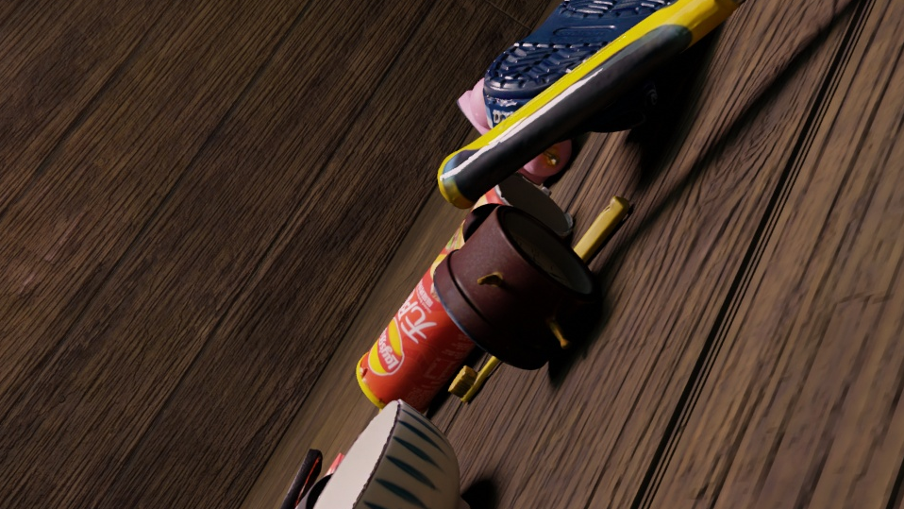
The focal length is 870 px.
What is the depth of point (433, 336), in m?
0.642
